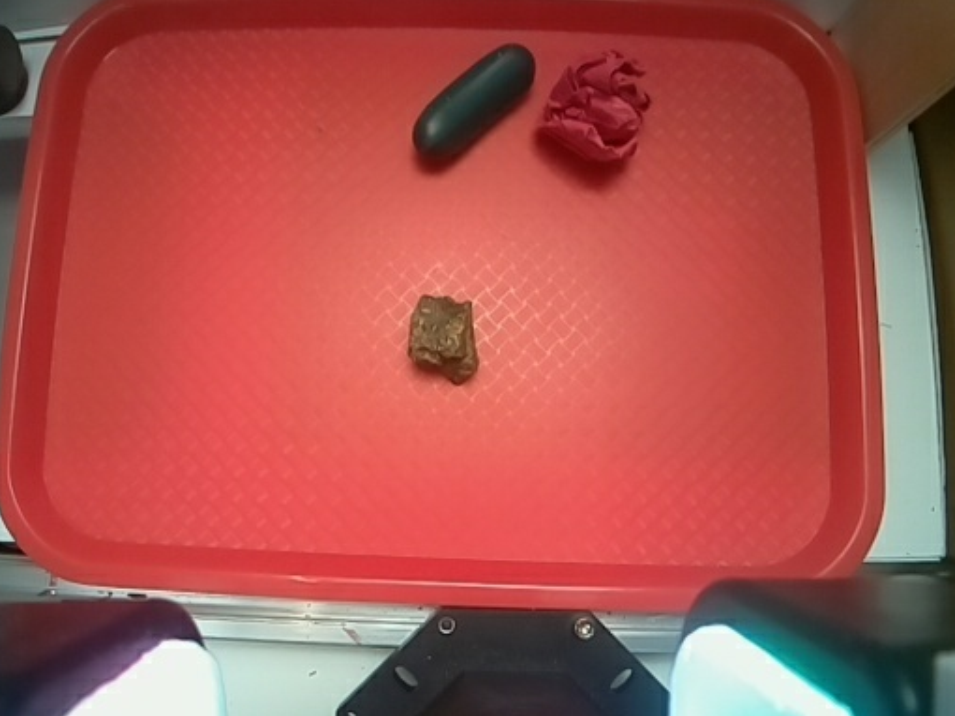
- is the pickle thinner than 4.2 cm across
Yes or no?
- yes
- How far does the camera sit from the pickle in cm?
- From the lens, the pickle is about 29.5 cm away.
- Along whichever side is longest, how long is the pickle in cm?
- The overall length of the pickle works out to 7.4 cm.
